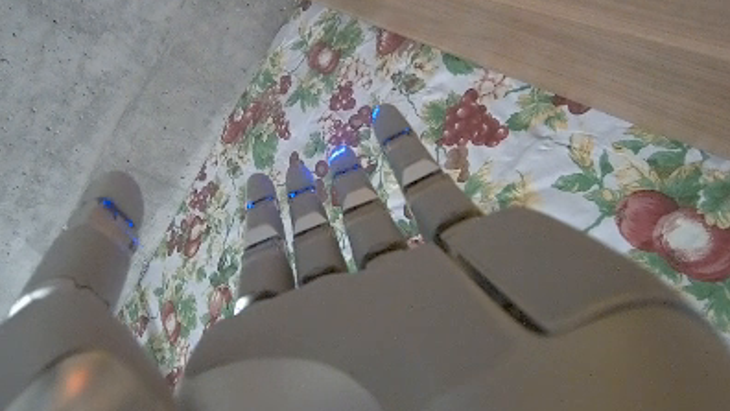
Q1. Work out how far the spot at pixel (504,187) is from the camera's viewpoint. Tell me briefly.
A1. Estimated at 531 mm.

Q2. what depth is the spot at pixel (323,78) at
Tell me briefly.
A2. About 767 mm.

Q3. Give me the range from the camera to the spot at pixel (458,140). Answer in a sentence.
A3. I'd say 583 mm.

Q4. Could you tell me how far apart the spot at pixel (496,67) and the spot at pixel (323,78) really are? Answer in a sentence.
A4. That's roughly 331 mm.

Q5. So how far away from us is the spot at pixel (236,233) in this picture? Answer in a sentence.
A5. I'd say 798 mm.

